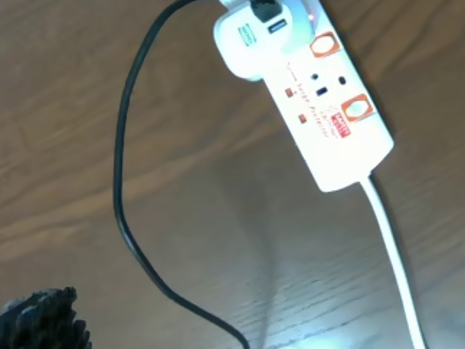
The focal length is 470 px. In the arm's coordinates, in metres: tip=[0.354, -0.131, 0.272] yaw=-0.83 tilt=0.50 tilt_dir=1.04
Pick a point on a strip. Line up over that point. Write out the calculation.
Strip: pixel (307, 80)
Going straight down, the gripper lands at: (347, 203)
Offset right in the picture ~ -0.028 m
Offset up in the picture ~ 0.094 m
Picture right, in the arm's axes = (cos(yaw), sin(yaw)) = (cos(-0.83), sin(-0.83)) = (0.675, -0.738)
Picture up, in the arm's axes = (-sin(yaw), cos(yaw)) = (0.738, 0.675)
Move = offset right * picture right + offset up * picture up = -0.028 * (0.675, -0.738) + 0.094 * (0.738, 0.675) = (0.050, 0.084) m
New position = tip + move = (0.354, -0.131) + (0.050, 0.084) = (0.404, -0.047) m
Length of the move = sqrt(0.050**2 + 0.084**2) = 0.098 m
Lined up before the move (within 0.02 m)? 0.098 >= 0.02, so no
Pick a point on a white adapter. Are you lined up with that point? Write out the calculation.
White adapter: pixel (246, 41)
Going straight down, the gripper lands at: (347, 203)
Offset right in the picture ~ -0.066 m
Offset up in the picture ~ 0.116 m
Picture right, in the arm's axes = (cos(yaw), sin(yaw)) = (cos(-0.83), sin(-0.83)) = (0.675, -0.738)
Picture up, in the arm's axes = (-sin(yaw), cos(yaw)) = (0.738, 0.675)
Move = offset right * picture right + offset up * picture up = -0.066 * (0.675, -0.738) + 0.116 * (0.738, 0.675) = (0.041, 0.127) m
New position = tip + move = (0.354, -0.131) + (0.041, 0.127) = (0.395, -0.004) m
Length of the move = sqrt(0.041**2 + 0.127**2) = 0.133 m
Lined up (within 0.02 m)? 0.133 >= 0.02, so no
